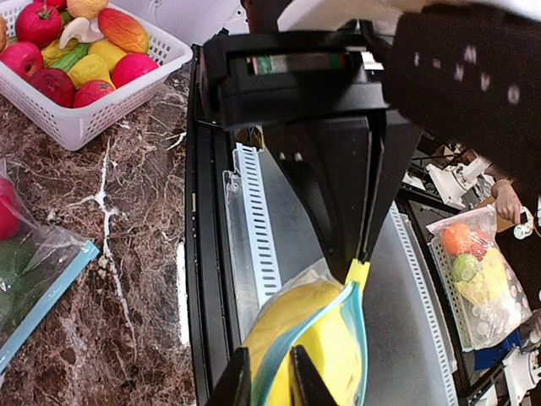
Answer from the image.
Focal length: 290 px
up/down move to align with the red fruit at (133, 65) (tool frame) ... Up 0.13 m.
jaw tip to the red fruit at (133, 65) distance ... 0.43 m.
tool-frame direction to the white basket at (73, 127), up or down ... Up.
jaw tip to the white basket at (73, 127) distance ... 0.31 m.
